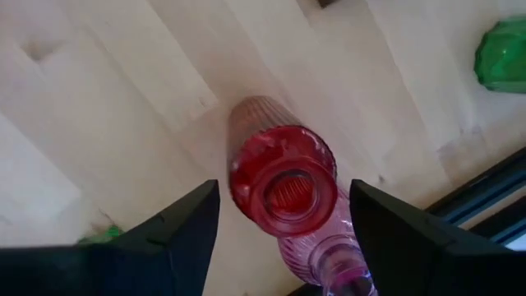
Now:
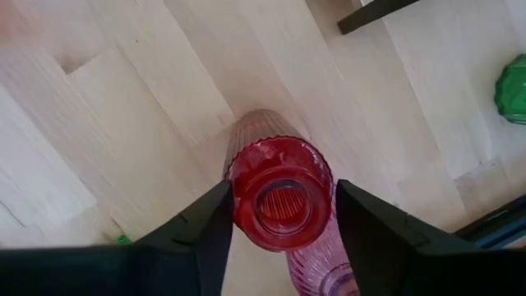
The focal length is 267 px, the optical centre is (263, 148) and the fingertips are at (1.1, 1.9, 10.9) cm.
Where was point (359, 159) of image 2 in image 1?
[343, 134]
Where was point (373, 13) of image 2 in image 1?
out of view
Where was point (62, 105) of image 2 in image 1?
[34, 96]
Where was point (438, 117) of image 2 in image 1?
[420, 89]
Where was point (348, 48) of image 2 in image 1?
[328, 22]
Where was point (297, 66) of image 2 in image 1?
[277, 43]
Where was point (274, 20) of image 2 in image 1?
out of view
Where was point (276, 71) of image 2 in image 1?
[256, 50]
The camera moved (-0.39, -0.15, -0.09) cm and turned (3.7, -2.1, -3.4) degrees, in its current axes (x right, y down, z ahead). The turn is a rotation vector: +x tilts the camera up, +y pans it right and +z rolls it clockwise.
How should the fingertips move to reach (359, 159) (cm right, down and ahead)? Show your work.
Match in image 1: (343, 134)
Lens distortion: small
Without the rotation = (343, 134) rotated by (-3.7, 2.1, 3.4) degrees = (354, 156)
Parallax in x = 354 - 359 = -5 px, too small to triangulate
Depth by eye ~ 23.7 cm
Right of the camera = (x - centre x) * depth / focal length = (359 - 263) * 23.7 / 267 = 8.5 cm
Down from the camera = (y - centre y) * depth / focal length = (159 - 148) * 23.7 / 267 = 1.0 cm
From the fingertips = (right, down, depth) - fingertips = (8.5, 1.0, 23.7) - (1.1, 1.9, 10.9) = (7.4, -0.9, 12.8) cm
Between the fingers? no
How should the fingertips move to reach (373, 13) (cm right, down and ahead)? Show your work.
Match in image 1: out of view, so can't triangulate
Depth by eye ~ 15.9 cm
Right of the camera = (x - centre x) * depth / focal length = (373 - 263) * 15.9 / 267 = 6.6 cm
Down from the camera = (y - centre y) * depth / focal length = (13 - 148) * 15.9 / 267 = -8.0 cm
From the fingertips = (right, down, depth) - fingertips = (6.6, -8.0, 15.9) - (1.1, 1.9, 10.9) = (5.5, -9.9, 5.0) cm
Between the fingers? no
